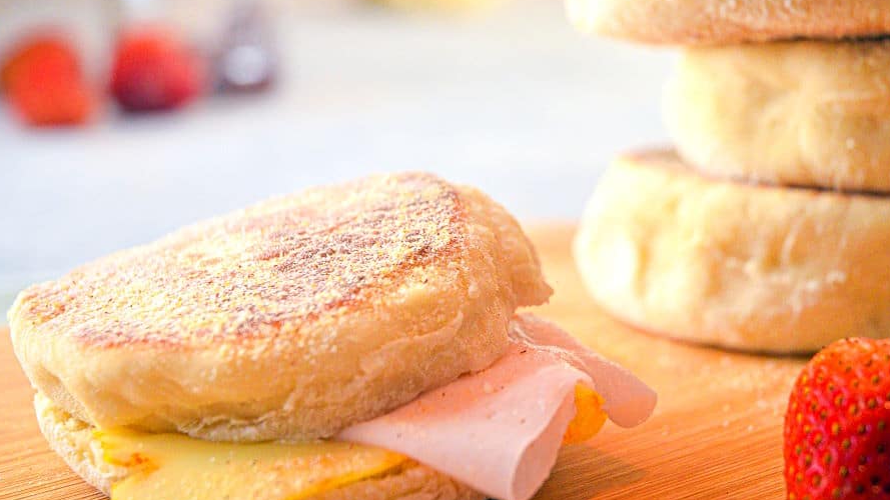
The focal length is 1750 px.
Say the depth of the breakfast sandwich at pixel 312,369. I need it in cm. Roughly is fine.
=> 28 cm.
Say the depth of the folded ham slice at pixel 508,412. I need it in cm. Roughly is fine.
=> 28 cm.
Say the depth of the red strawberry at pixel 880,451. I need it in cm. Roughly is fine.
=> 27 cm.
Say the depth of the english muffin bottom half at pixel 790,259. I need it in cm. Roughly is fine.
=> 37 cm.
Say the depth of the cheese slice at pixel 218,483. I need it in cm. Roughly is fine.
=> 28 cm.
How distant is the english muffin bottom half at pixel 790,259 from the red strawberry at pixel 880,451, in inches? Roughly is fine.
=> 4 in.
